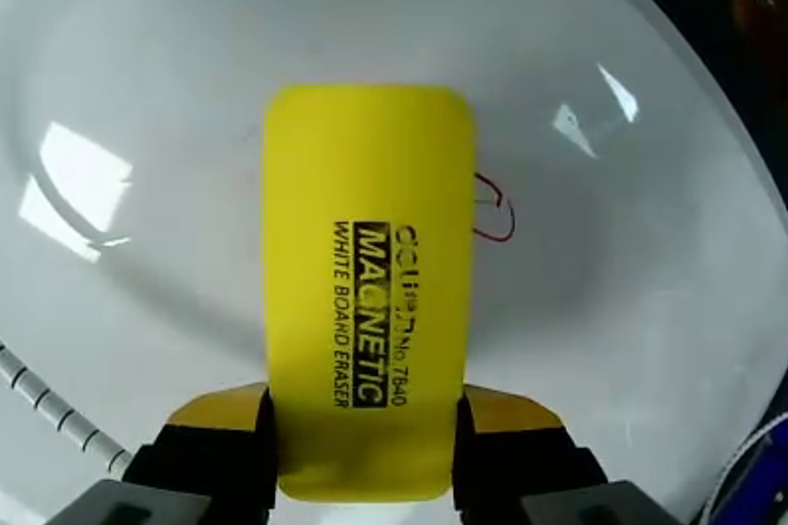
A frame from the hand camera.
### Which direction, left or right as seen in the image, should the yellow eraser be nudged to get it closer to the red scribble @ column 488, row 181?
right

### To crop the red scribble out of this picture while leaving the yellow eraser in, which edge, left or right, should the crop come from?
right

### Consider two claims. First: the red scribble is farther from the lens than the yellow eraser. Second: the yellow eraser is farther from the lens than the red scribble. Which one is wrong, the second claim or the first claim?
the second claim

### Would the camera flash's light be stronger by the time it reached the red scribble than at the yellow eraser?
no

